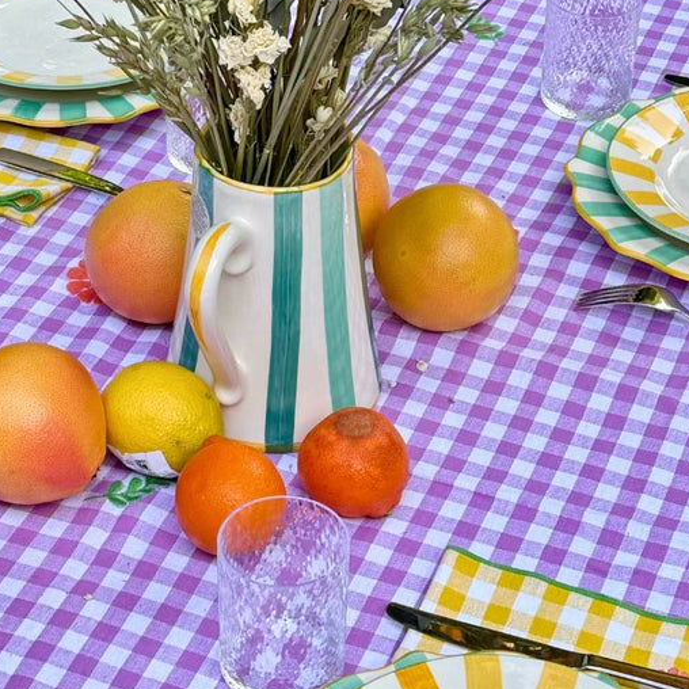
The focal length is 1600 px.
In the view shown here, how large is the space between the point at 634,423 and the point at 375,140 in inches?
18.6

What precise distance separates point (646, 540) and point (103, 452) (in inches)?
16.9

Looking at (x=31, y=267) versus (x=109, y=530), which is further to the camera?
(x=31, y=267)

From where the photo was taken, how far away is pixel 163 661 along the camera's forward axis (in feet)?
3.76

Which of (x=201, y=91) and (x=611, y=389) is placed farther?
(x=611, y=389)

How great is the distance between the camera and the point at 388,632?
3.83 feet

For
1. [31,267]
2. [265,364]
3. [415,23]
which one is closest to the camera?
[415,23]

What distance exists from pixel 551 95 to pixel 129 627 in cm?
81

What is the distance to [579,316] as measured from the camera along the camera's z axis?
145 cm

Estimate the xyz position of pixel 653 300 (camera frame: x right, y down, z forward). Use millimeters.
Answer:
(280, -40, 1442)

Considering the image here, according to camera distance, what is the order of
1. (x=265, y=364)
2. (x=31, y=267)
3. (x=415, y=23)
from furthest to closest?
1. (x=31, y=267)
2. (x=265, y=364)
3. (x=415, y=23)

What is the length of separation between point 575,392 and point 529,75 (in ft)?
1.67

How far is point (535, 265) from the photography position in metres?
1.51

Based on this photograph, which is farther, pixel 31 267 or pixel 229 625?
pixel 31 267

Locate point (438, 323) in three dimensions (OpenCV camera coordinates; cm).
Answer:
(8, -2, 140)

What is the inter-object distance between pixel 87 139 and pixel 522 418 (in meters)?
0.58

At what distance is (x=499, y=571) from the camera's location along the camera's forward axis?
121 cm

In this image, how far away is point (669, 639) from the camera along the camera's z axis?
1151mm

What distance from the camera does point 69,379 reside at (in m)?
1.22

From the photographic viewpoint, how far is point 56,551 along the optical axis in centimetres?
123

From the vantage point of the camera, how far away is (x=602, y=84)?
1666 millimetres

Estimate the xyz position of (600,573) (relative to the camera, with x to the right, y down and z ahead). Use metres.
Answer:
(0.19, 0.17, 1.21)

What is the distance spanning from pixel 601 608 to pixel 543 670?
4.8 inches
